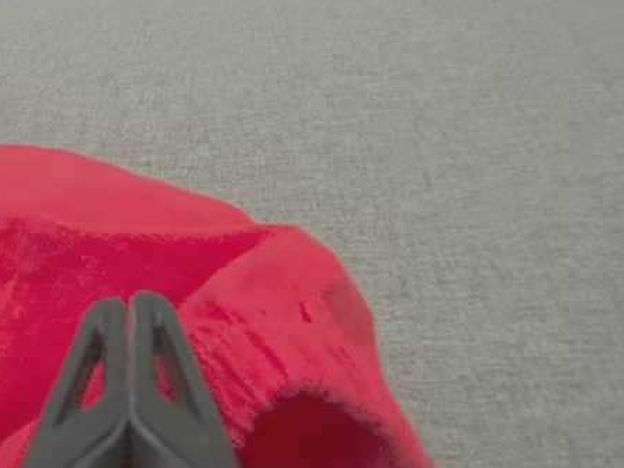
Question: What's the as-the-crow-flies distance from the point at x=23, y=360 to the point at x=205, y=135?
[A] 0.14 m
[B] 0.04 m
[C] 0.07 m
Answer: [A]

Question: Checking: how far is the point at x=205, y=135 from my camera right now?
[A] 0.24 m
[B] 0.50 m
[C] 1.04 m
Answer: [A]

Question: What distance separates the point at x=242, y=11 from the point at x=343, y=260?
[A] 0.34 m
[B] 0.69 m
[C] 0.16 m
[D] 0.08 m
Answer: [C]

